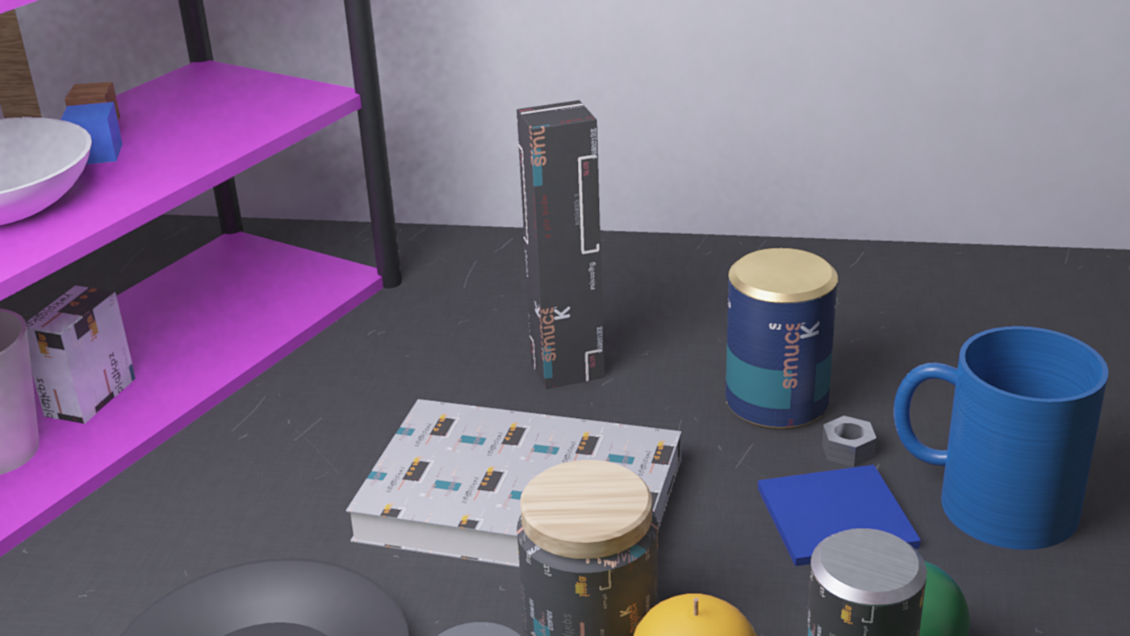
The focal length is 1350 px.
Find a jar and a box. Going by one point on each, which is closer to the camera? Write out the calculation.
Jar: at (587, 550), depth ≈ 70.6 cm
Box: at (79, 353), depth ≈ 95.5 cm
Compare the depths: 70.6 < 95.5
Answer: jar
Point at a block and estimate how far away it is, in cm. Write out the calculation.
Position in the image: (98, 130)
Opposite edges: (89, 104), (94, 163)
Apparent size = sqrt((94 - 89)^2 + (163 - 104)^2) = 59 px
Real size ≈ 4.3 cm
Depth = focal length * real size / apparent size = 1350 * 4.3 / 59 = 98.4 cm
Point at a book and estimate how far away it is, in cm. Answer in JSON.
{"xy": [484, 473], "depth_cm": 87.9}
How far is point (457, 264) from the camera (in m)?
1.189
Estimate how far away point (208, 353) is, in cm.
105.1
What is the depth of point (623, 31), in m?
1.182
